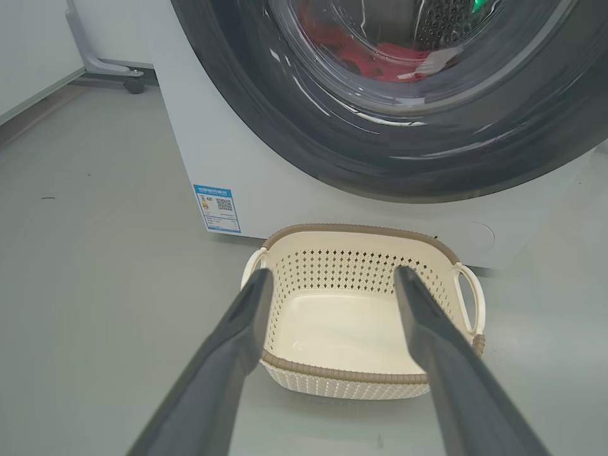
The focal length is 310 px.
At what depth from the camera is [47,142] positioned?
856 millimetres

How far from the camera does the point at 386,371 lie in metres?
0.430

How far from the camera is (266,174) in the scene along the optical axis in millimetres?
468

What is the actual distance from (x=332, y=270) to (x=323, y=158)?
19.8cm

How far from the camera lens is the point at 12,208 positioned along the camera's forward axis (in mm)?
684

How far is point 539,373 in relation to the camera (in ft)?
1.381

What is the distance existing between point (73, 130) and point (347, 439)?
40.17 inches

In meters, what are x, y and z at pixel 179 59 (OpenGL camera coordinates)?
(-0.143, 0.196, -0.374)

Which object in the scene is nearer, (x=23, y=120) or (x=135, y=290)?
(x=135, y=290)

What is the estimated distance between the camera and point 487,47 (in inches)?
12.17

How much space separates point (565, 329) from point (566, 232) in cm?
27.1

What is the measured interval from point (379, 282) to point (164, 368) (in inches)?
13.50

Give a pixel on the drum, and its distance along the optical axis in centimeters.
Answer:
(449,16), 32.1 centimeters

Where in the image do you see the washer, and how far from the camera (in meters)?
(240, 177), 0.486 meters

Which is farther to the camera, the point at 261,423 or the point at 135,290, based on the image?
the point at 135,290

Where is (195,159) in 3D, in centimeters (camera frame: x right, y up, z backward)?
(-16.1, 10.1, -48.0)

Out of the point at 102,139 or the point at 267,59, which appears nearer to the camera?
the point at 267,59

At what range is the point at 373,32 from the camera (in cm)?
34.4

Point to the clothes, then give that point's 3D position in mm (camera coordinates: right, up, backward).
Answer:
[392,60], at (100, 189, -348)

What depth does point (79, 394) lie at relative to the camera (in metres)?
0.421
